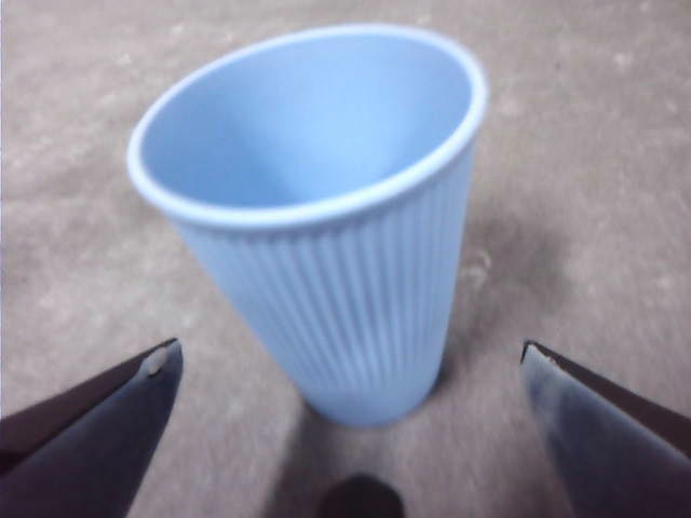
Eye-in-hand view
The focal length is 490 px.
- Identify the one closer to the camera: the cup located at 323,237 or the surface at 422,104.
- The cup located at 323,237.
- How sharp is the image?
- Slightly blurry, soft focus
- Can you estimate how far the cup located at 323,237 is from the surface at 560,248?
- Roughly 153 millimeters.
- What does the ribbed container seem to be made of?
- Light blue plastic
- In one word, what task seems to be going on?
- Grasping
- distance camera the surface at 645,274
- Roughly 195 millimeters.
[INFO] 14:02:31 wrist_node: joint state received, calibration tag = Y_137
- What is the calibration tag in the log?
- The calibration tag is Y_137.
